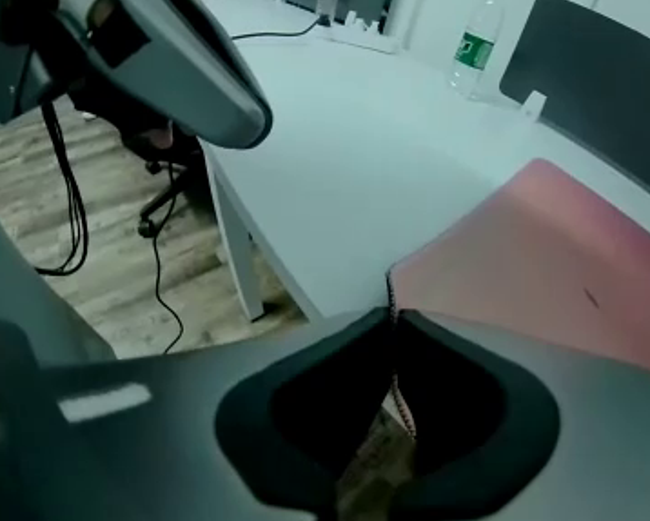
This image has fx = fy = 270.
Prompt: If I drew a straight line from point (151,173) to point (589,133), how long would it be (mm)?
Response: It comes to 1614 mm.

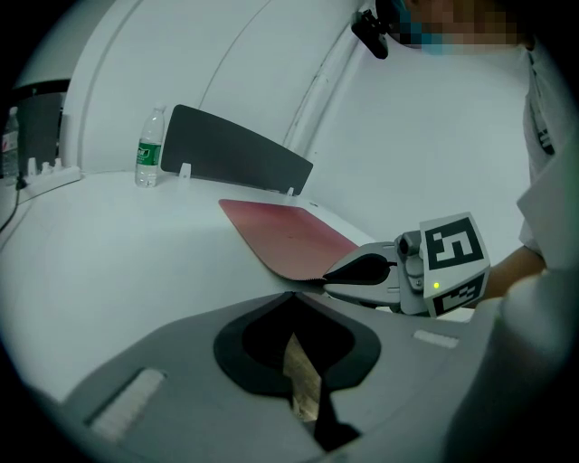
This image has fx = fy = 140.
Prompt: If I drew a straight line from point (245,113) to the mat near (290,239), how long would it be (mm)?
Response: It comes to 645 mm.

